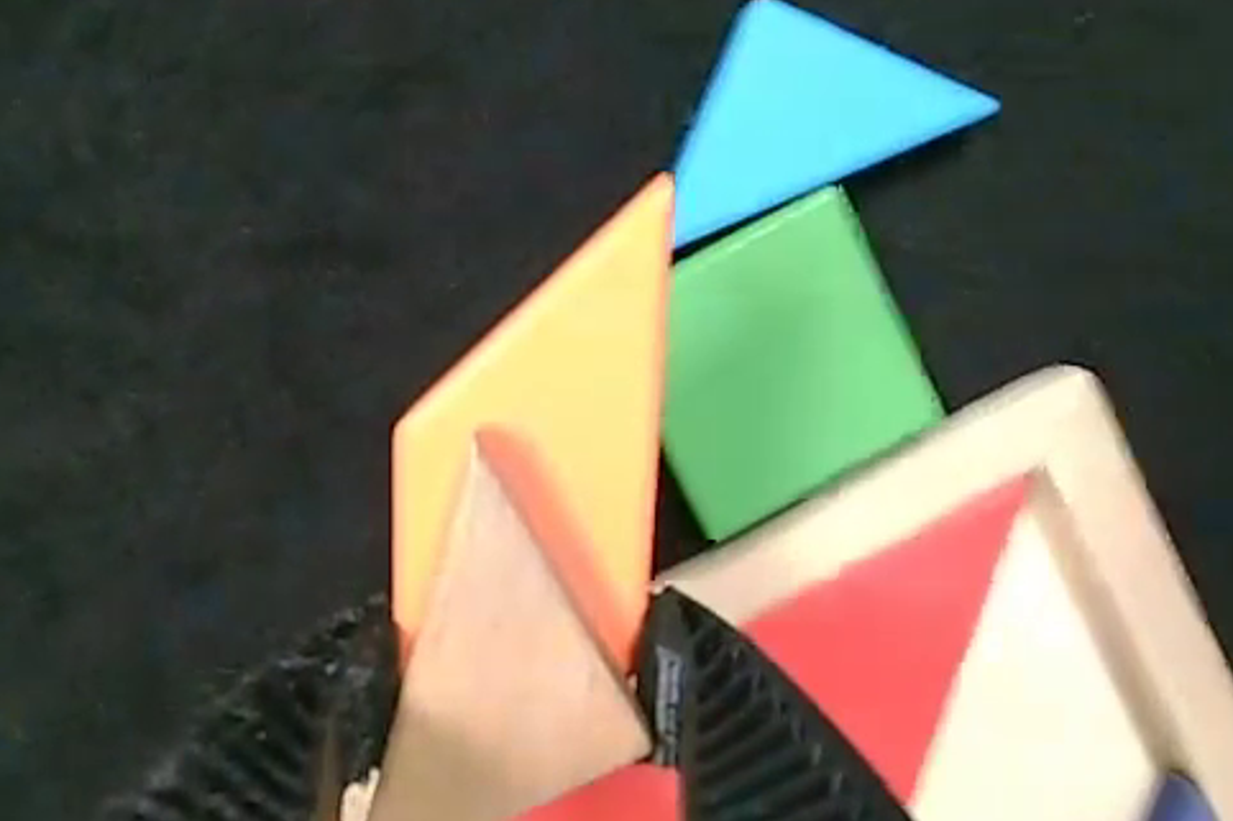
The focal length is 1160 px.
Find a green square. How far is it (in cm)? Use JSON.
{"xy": [794, 364], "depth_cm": 15.6}
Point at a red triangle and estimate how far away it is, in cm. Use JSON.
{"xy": [873, 640], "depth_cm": 16.6}
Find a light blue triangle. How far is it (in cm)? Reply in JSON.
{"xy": [812, 103], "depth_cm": 15.1}
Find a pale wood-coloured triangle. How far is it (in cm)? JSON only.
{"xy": [515, 714], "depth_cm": 12.2}
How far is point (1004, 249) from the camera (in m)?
0.17
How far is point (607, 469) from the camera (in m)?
0.12
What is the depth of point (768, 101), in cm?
15.1
